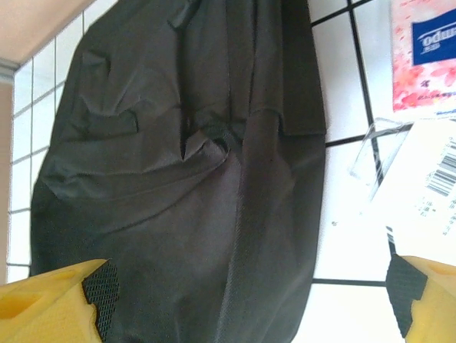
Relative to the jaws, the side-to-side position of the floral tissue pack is 105mm right.
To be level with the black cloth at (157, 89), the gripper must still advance 200mm.
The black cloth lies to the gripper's left.
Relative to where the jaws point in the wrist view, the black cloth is 10mm up.
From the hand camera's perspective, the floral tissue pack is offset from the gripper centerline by 68mm up.
